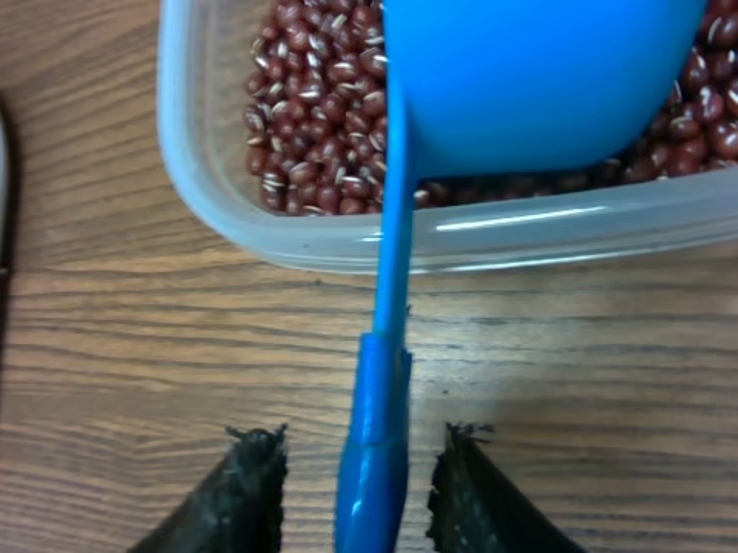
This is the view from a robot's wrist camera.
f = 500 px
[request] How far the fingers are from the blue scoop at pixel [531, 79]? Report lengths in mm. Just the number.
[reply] 73
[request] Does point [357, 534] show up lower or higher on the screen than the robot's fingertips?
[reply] lower
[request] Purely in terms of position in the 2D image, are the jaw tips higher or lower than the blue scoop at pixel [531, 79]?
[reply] lower
